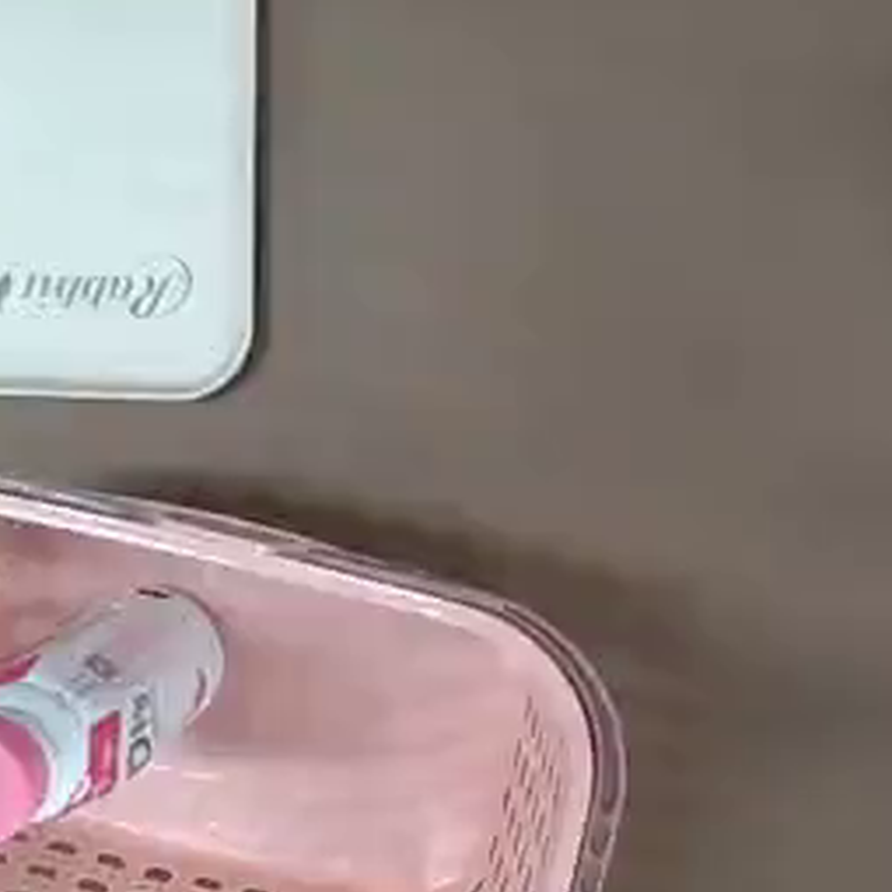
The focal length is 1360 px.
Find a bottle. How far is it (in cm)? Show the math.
Location: (78, 715)
Opposite edges: (24, 659), (108, 788)
Span in the image = √((108 − 24)² + (788 − 659)²) = 154 px
True span ≈ 5.2 cm
Depth = focal length × true span / span in the image = 1360 × 5.2 / 154 = 45.9 cm
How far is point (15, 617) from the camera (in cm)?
59.7
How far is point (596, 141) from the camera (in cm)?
58.9
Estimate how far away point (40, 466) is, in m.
0.601
